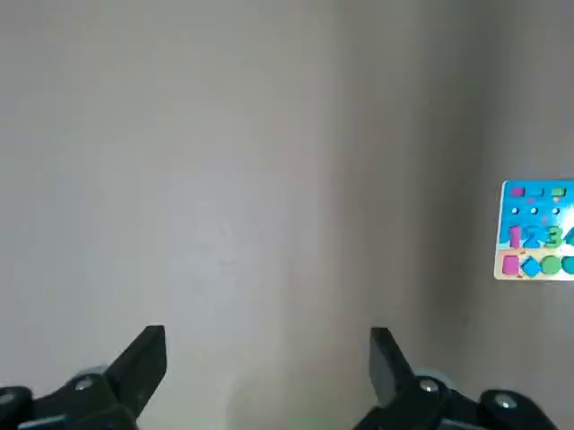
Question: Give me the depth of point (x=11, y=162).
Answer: 23.4 inches from the camera.

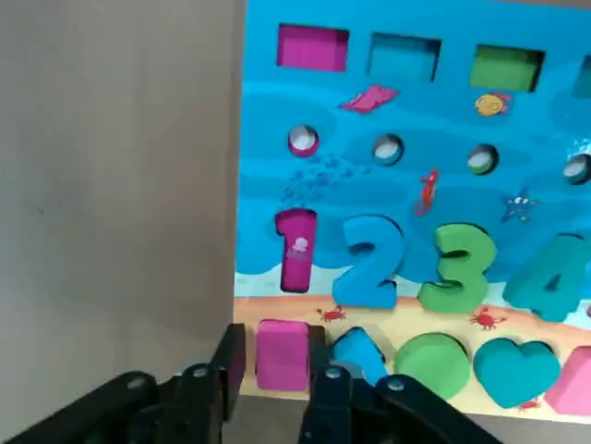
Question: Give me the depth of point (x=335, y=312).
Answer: 6.4 inches from the camera.

